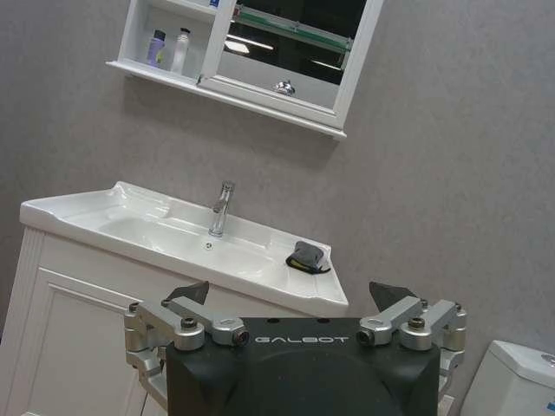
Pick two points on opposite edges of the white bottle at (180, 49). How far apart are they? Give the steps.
Real size ~ 14.1 cm
Edges: (176, 72), (185, 29)
Apparent size = sqrt((185 - 176)**2 + (72 - 29)**2) = 44 px
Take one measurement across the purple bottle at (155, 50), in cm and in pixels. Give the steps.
Real size ~ 11.7 cm
Edges: (152, 66), (159, 30)
Apparent size = sqrt((159 - 152)**2 + (66 - 30)**2) = 37 px
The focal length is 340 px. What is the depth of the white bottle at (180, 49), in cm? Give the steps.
Depth = focal length * real size / apparent size = 340 * 14.1 / 44 = 109.0 cm
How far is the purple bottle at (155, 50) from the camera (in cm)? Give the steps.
Depth = focal length * real size / apparent size = 340 * 11.7 / 37 = 107.5 cm
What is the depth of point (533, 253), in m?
1.160
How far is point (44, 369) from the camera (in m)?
0.822
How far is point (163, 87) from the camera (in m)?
1.167
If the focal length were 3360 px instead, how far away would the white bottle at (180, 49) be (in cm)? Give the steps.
Depth = focal length * real size / apparent size = 3360 * 14.1 / 44 = 1076.7 cm
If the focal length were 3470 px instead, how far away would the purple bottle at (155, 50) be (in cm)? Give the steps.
Depth = focal length * real size / apparent size = 3470 * 11.7 / 37 = 1097.3 cm
